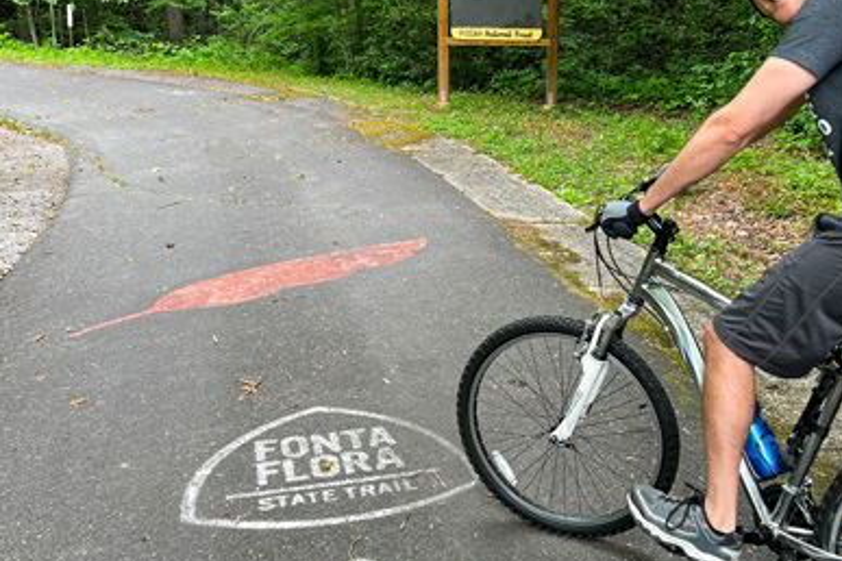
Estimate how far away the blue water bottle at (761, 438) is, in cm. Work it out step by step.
Edges: (754, 408), (782, 471)
Physical size ≈ 22.6 cm
Size in the image = √((782 - 754)² + (471 - 408)²) = 69 px
Focal length ≈ 770 px
Distance from the camera = focal length · physical size / size in the image = 770 · 22.6 / 69 = 252.2 cm
